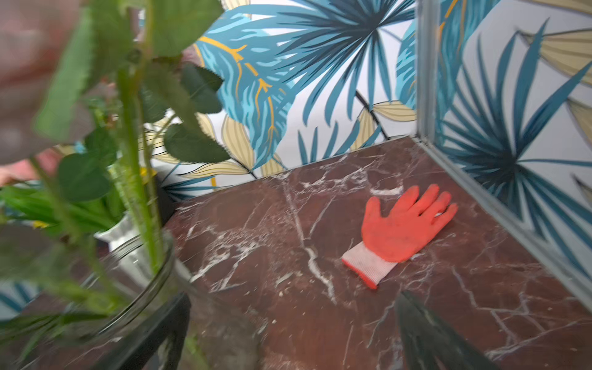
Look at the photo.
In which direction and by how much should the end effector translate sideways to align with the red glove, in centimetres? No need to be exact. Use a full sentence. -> The lateral move that lines the hand up with the red glove is 18cm to the right.
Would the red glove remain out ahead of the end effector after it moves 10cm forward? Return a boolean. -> true
